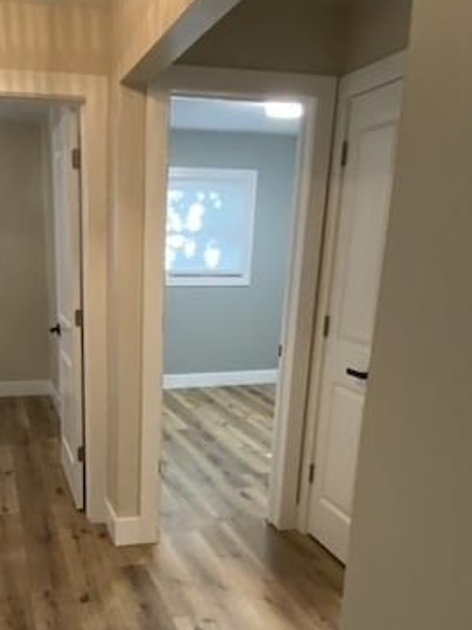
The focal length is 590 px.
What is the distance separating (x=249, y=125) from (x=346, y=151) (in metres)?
2.69

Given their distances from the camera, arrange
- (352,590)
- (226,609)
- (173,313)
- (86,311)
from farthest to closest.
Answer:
(173,313)
(86,311)
(226,609)
(352,590)

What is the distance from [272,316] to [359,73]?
137 inches

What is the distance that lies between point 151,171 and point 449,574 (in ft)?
7.08

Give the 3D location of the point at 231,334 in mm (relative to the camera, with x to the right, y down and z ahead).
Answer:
(-98, 244, 5955)

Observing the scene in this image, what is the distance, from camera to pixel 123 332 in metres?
2.70

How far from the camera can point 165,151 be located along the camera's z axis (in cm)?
272

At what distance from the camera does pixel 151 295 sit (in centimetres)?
272

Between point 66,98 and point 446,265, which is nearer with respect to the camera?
point 446,265

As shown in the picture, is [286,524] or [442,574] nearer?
[442,574]

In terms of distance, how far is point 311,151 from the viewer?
114 inches

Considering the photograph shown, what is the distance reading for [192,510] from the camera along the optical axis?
323 cm

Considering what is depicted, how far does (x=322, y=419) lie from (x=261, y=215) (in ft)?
10.6

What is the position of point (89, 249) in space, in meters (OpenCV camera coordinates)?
(-0.70, -0.29, 2.77)

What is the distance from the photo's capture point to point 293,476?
10.2 ft

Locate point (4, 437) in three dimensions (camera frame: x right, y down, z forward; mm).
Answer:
(-1748, 924, 4111)

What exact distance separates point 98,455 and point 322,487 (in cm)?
114

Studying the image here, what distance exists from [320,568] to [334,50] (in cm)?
228

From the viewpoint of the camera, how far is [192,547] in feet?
9.27

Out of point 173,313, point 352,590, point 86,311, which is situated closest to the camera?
point 352,590

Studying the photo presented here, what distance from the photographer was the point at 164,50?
6.97ft

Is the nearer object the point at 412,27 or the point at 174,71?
the point at 412,27

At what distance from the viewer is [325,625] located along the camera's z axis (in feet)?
7.57
